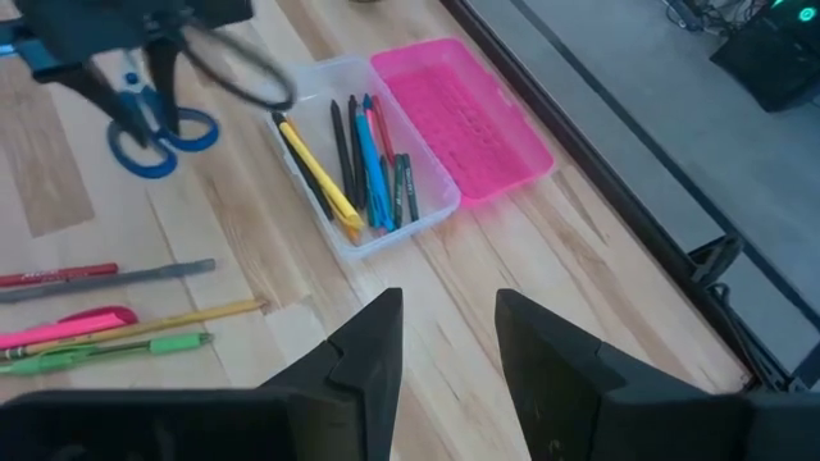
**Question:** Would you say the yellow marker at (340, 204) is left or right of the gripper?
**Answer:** That's left.

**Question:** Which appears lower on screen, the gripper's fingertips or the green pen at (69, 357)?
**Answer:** In the camera image, the green pen at (69, 357) appears lower than the gripper's fingertips.

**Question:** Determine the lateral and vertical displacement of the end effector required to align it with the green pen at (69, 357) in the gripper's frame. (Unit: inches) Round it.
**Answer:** Aligning the claw with the green pen at (69, 357) in gripper coordinates takes 10 inches left and 5 inches down.

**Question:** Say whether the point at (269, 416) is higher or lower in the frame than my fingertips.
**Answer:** In the frame, the point at (269, 416) appears lower than the fingertips.

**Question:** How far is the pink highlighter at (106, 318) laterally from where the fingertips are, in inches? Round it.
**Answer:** From here, 10 inches left.

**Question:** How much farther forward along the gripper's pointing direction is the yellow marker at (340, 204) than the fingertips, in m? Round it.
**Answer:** About 0.29 metres, forward only.

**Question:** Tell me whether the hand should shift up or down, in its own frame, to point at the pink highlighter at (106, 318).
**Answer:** In the gripper's frame, pointing straight at the pink highlighter at (106, 318) requires the gripper to move down.

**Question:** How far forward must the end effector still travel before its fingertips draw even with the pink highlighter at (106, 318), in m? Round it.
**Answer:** The pink highlighter at (106, 318): 0.18 metres.

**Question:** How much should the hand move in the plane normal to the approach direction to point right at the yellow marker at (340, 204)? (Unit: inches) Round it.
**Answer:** In the gripper frame, pointing the fingers straight at the yellow marker at (340, 204) calls for a shift of 3 inches left and 2 inches down.

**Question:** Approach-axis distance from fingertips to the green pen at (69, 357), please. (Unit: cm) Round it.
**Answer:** About 16 centimetres, forward only.

